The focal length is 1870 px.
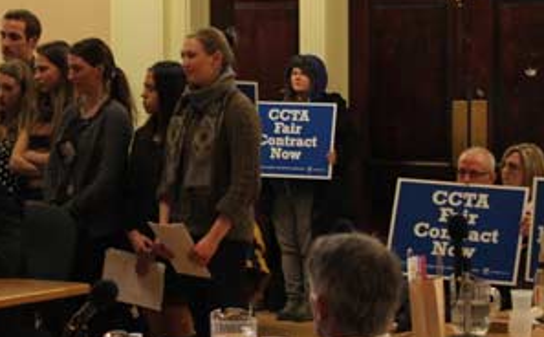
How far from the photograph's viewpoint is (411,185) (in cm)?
653

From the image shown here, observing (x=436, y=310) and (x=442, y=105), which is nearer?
(x=436, y=310)

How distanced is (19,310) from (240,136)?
3.42 ft

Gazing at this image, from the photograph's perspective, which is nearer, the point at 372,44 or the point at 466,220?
the point at 466,220

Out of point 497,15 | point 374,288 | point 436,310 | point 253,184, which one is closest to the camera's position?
point 374,288

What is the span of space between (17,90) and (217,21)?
3.09 m

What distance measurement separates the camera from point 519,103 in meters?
9.70

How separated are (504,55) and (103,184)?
333 cm

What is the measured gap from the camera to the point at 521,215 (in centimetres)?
628

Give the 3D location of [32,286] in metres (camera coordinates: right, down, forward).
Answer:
(-0.80, 0.40, 6.22)

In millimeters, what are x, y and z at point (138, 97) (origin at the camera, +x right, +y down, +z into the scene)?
(-753, -397, 10516)

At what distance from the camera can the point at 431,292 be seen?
528cm

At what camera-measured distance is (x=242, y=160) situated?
6.72 metres

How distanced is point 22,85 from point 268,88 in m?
2.91

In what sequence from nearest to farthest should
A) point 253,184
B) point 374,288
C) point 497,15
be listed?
point 374,288 < point 253,184 < point 497,15

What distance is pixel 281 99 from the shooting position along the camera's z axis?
10.1 meters

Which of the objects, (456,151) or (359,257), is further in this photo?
(456,151)

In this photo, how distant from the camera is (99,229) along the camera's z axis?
7139 mm

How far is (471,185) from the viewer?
21.1 feet

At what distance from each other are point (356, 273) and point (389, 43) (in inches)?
251

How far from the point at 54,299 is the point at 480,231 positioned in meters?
1.47

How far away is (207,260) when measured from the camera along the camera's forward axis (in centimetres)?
668

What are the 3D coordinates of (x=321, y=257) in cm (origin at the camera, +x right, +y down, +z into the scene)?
(10, 18, 382)
